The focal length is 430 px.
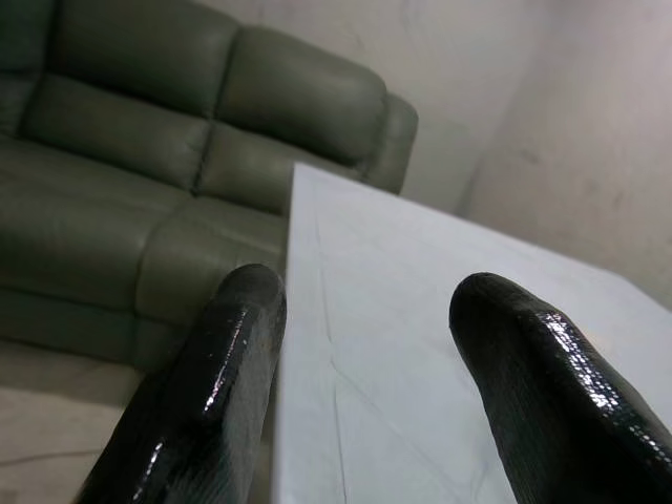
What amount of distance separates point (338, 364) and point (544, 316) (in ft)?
0.70

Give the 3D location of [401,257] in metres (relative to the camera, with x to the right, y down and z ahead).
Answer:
(0.074, 0.008, 0.525)

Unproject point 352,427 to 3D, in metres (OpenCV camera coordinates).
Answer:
(0.006, 0.094, 0.226)

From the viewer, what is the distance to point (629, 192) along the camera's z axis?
1078mm

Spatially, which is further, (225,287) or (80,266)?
(80,266)

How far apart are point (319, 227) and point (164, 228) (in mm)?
555

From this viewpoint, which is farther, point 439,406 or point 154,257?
point 154,257

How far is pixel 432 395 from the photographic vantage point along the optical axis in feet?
0.92

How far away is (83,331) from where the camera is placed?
3.138 feet

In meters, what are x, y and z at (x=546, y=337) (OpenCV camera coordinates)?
(0.034, 0.014, 0.069)

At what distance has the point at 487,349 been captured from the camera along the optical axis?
8.6 centimetres

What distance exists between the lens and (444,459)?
22.9 centimetres

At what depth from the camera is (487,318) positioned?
86mm

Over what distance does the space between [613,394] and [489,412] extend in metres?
0.03

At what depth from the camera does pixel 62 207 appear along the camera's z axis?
2.879 feet

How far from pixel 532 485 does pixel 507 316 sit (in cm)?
2.7

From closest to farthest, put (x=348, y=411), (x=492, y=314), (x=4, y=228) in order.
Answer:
(x=492, y=314) → (x=348, y=411) → (x=4, y=228)

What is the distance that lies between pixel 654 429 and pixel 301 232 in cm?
43.7

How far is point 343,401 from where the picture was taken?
24.4cm

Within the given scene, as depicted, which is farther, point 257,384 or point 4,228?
point 4,228

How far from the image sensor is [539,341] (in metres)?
0.07

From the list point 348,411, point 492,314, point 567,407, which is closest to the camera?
point 567,407

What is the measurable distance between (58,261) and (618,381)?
98.9 centimetres
